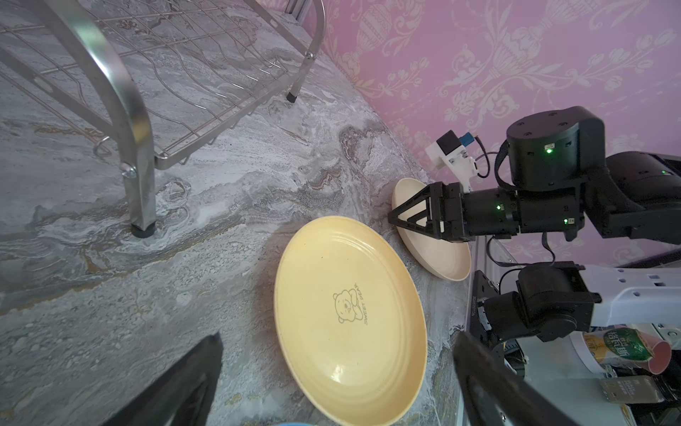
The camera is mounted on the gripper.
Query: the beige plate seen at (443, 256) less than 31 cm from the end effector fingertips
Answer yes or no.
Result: no
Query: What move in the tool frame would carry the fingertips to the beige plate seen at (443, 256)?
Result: The TCP reaches the beige plate seen at (443, 256) after a tool-frame translation of 20.6 cm to the right, 19.2 cm down and 30.5 cm forward.
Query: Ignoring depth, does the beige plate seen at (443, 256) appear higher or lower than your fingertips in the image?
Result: In the image, the beige plate seen at (443, 256) appears higher than the fingertips.
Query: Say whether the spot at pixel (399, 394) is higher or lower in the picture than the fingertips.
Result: The spot at pixel (399, 394) is lower in the picture.
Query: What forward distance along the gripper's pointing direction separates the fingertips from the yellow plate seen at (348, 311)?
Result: 13.3 cm from the fingertips.
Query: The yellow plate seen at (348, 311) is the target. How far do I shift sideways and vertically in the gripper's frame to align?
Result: Move 1.5 cm to the right and 13.2 cm down.
